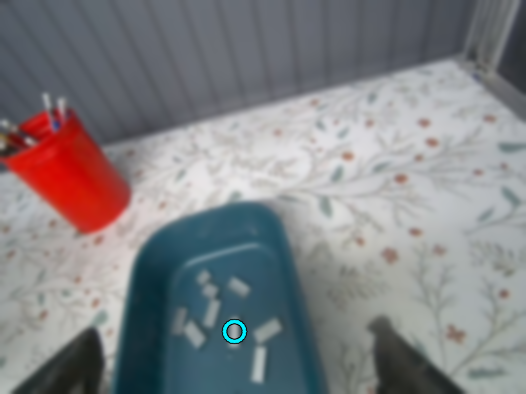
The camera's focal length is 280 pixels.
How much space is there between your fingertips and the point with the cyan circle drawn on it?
approx 0.209 metres
